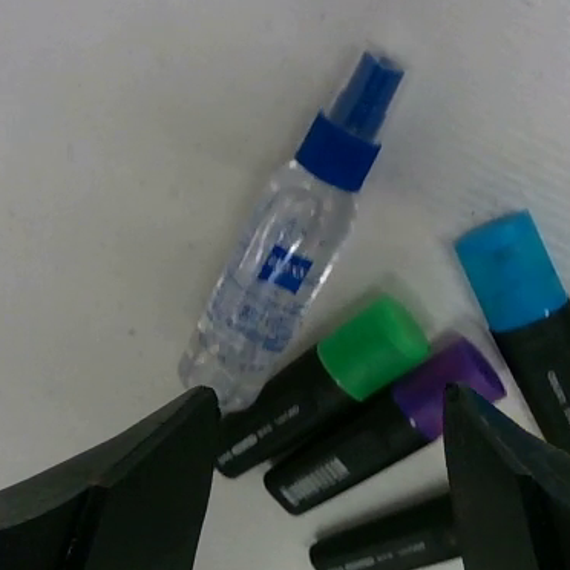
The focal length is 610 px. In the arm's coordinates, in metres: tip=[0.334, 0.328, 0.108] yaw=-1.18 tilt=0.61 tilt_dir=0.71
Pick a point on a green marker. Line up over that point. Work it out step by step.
Green marker: pixel (380, 345)
Where the gripper would land: (374, 322)
Offset right in the picture ≈ 0.002 m
Offset up in the picture ≈ -0.007 m
Picture right, in the arm's axes = (cos(yaw), sin(yaw)) = (cos(-1.18), sin(-1.18)) = (0.381, -0.925)
Picture up, in the arm's axes = (-sin(yaw), cos(yaw)) = (0.925, 0.381)
Move = offset right × picture right + offset up × picture up = 0.002 × (0.381, -0.925) + (-0.007) × (0.925, 0.381) = (-0.006, -0.005) m
Goal = tip + move = (0.334, 0.328) + (-0.006, -0.005) = (0.328, 0.323) m
Length of the move = √((-0.006)² + (-0.005)²) = 0.008 m
Already lined up (within 0.02 m)? 0.008 < 0.02, so yes
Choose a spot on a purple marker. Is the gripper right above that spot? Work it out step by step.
Purple marker: pixel (400, 420)
Where the gripper would land: (374, 322)
Offset right in the picture ≈ 0.010 m
Offset up in the picture ≈ -0.036 m
Picture right, in the arm's axes = (cos(yaw), sin(yaw)) = (cos(-1.18), sin(-1.18)) = (0.381, -0.925)
Picture up, in the arm's axes = (-sin(yaw), cos(yaw)) = (0.925, 0.381)
Move = offset right × picture right + offset up × picture up = 0.010 × (0.381, -0.925) + (-0.036) × (0.925, 0.381) = (-0.029, -0.023) m
Goal = tip + move = (0.334, 0.328) + (-0.029, -0.023) = (0.305, 0.305) m
Length of the move = √((-0.029)² + (-0.023)²) = 0.037 m
Lined up (within 0.02 m)? 0.037 ≥ 0.02, so no
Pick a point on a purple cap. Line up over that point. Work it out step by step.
Purple cap: pixel (458, 363)
Where the gripper would land: (374, 322)
Offset right in the picture ≈ 0.029 m
Offset up in the picture ≈ -0.013 m
Picture right, in the arm's axes = (cos(yaw), sin(yaw)) = (cos(-1.18), sin(-1.18)) = (0.381, -0.925)
Picture up, in the arm's axes = (-sin(yaw), cos(yaw)) = (0.925, 0.381)
Move = offset right × picture right + offset up × picture up = 0.029 × (0.381, -0.925) + (-0.013) × (0.925, 0.381) = (-0.001, -0.032) m
Goal = tip + move = (0.334, 0.328) + (-0.001, -0.032) = (0.333, 0.296) m
Length of the move = √((-0.001)² + (-0.032)²) = 0.032 m
Already lined up (within 0.02 m)? 0.032 ≥ 0.02, so no
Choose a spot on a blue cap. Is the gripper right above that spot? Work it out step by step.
Blue cap: pixel (509, 268)
Where the gripper would land: (374, 322)
Offset right in the picture ≈ 0.043 m
Offset up in the picture ≈ 0.021 m
Picture right, in the arm's axes = (cos(yaw), sin(yaw)) = (cos(-1.18), sin(-1.18)) = (0.381, -0.925)
Picture up, in the arm's axes = (-sin(yaw), cos(yaw)) = (0.925, 0.381)
Move = offset right × picture right + offset up × picture up = 0.043 × (0.381, -0.925) + 0.021 × (0.925, 0.381) = (0.036, -0.032) m
Goal = tip + move = (0.334, 0.328) + (0.036, -0.032) = (0.370, 0.296) m
Length of the move = √(0.036² + (-0.032)²) = 0.048 m
Lined up (within 0.02 m)? 0.048 ≥ 0.02, so no
